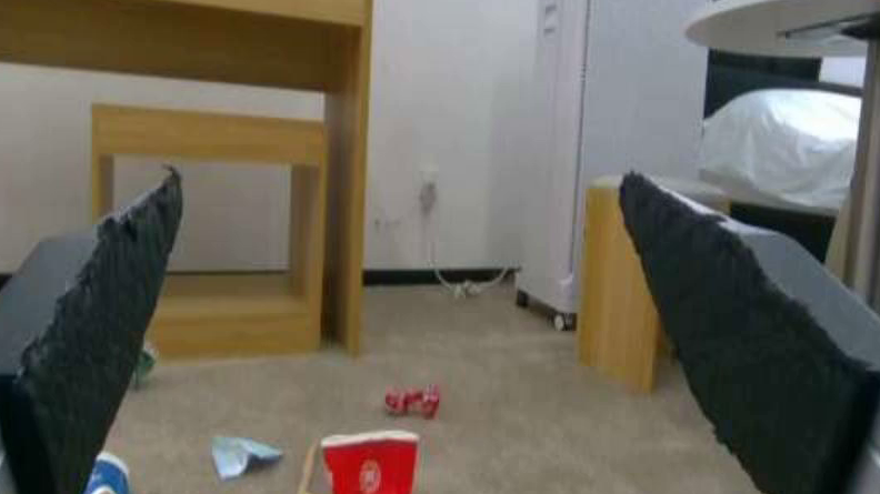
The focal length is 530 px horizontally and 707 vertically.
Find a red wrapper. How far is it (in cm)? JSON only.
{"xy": [368, 465], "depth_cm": 84.9}
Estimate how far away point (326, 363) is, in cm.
141.7
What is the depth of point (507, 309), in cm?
199.6
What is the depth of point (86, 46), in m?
1.526
